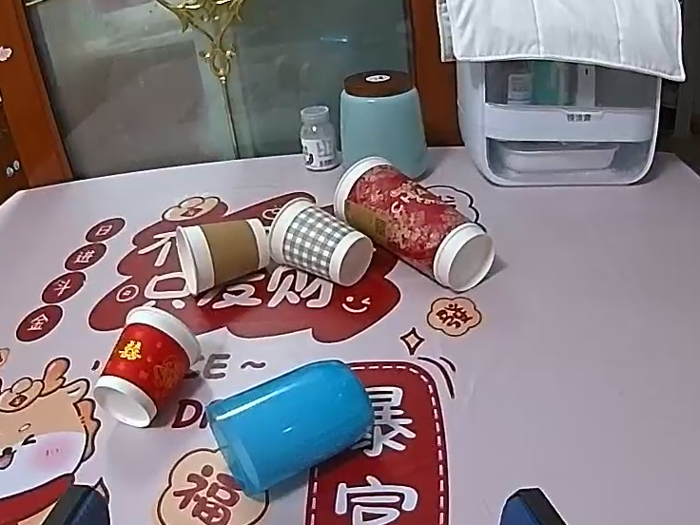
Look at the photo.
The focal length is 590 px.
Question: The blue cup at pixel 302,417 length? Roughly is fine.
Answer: About 0.11 m.

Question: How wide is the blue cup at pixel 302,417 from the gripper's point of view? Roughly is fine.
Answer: About 0.07 m.

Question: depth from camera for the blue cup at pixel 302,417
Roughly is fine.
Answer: About 0.39 m.

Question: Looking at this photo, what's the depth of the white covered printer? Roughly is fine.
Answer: About 0.55 m.

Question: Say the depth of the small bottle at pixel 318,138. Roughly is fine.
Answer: About 0.79 m.

